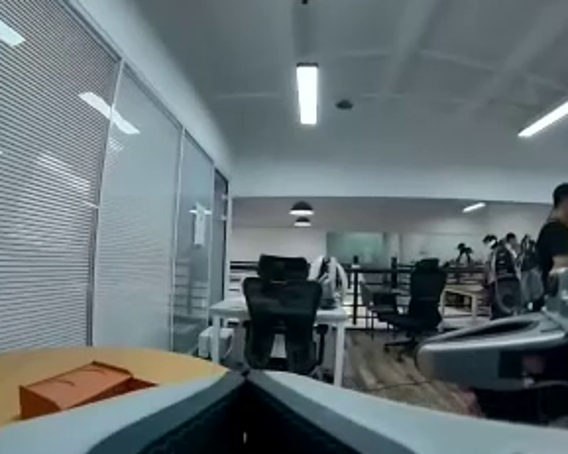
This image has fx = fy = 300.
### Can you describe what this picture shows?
It shows an office-like room with desks, black chairs, glass partitions with blinds on the left, an orange-brown box on a round wooden table, and people on the right.

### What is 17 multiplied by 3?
17 multiplied by 3 is 51.

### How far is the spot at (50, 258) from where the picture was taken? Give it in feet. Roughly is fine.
4 ft

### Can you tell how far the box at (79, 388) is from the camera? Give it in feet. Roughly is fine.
2 ft

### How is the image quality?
Somewhat blurry and low resolution

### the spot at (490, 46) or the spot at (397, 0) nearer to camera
the spot at (397, 0)

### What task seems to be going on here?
No clear task is visible

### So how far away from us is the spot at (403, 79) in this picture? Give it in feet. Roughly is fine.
13 ft

